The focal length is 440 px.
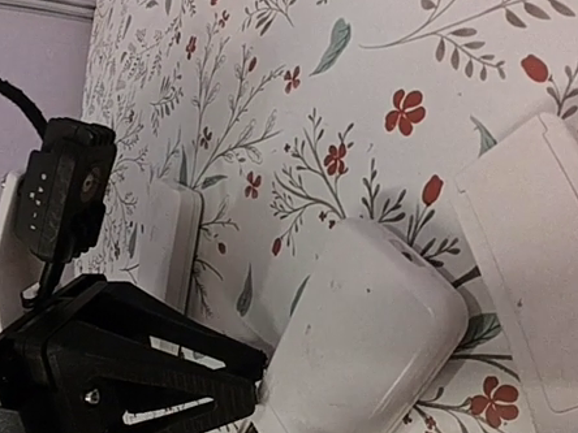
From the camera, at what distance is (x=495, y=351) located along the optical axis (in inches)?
4.40

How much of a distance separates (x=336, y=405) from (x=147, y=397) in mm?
98

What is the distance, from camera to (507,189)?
0.092m

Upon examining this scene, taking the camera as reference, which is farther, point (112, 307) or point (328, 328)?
point (112, 307)

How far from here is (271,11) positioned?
212 mm

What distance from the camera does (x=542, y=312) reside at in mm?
83

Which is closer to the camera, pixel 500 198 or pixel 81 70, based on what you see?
pixel 500 198

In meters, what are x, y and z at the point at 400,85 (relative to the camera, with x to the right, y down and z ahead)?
(0.038, -0.045, 0.146)

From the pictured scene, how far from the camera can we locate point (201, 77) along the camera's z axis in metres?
0.272

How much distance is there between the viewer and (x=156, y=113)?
331mm

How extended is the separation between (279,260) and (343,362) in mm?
70

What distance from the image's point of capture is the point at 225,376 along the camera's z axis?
16.2 centimetres

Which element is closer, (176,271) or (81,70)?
(176,271)

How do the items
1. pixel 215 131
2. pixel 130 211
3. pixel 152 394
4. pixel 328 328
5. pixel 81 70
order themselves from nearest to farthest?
pixel 328 328 < pixel 152 394 < pixel 215 131 < pixel 130 211 < pixel 81 70

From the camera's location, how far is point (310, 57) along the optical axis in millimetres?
185

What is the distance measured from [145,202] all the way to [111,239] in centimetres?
10.7

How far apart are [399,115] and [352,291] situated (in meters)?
0.061

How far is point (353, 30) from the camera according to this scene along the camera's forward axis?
6.47 inches

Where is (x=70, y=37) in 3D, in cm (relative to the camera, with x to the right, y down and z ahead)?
(-37.6, -31.9, 67.0)

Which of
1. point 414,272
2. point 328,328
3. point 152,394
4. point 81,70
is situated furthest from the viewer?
point 81,70

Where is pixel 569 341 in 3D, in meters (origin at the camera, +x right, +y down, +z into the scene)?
(0.058, 0.025, 0.077)

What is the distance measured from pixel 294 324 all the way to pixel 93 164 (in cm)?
9.6

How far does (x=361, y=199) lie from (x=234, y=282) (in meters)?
0.093
